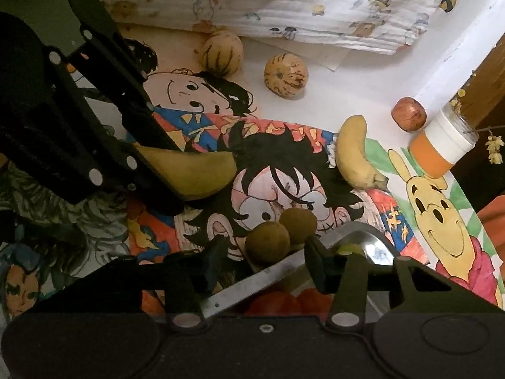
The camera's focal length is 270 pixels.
To switch this shot from landscape to portrait, suppose you rotate it a quarter turn to the left, counterclockwise. Would the banana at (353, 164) then sit below or above the small yellow-brown fruit at (268, 240)?
above

Compared with the spot now at the image centre, does the banana slip out of the picture later or earlier when the camera turns left?
earlier

In a vertically flipped version of this photo, is the small round brown fruit at (409, 114) on the right or left?
right

For someone behind the camera facing the same way, is the small round brown fruit at (409, 114) on their left-hand side?
no

If the small yellow-brown fruit at (268, 240) and the banana were lined up directly in front of the lens without changing how far each is from it, which would be at least partly hidden, the banana or the small yellow-brown fruit at (268, 240)?
the banana

If depth is the z coordinate along the optical axis, pointing away from the lens, is the depth of the banana higher than that of the small yellow-brown fruit at (268, 240)?
yes

